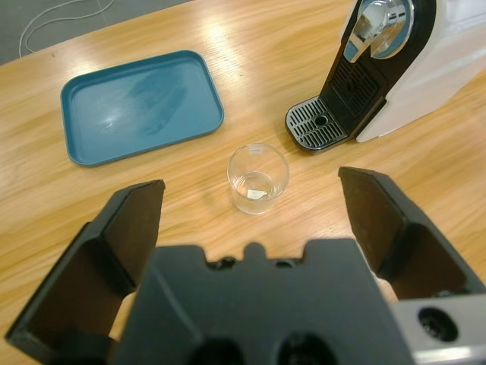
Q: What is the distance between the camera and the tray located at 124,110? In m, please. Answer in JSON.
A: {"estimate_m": 0.362}
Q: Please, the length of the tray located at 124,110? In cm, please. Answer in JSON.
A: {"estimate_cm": 24.1}
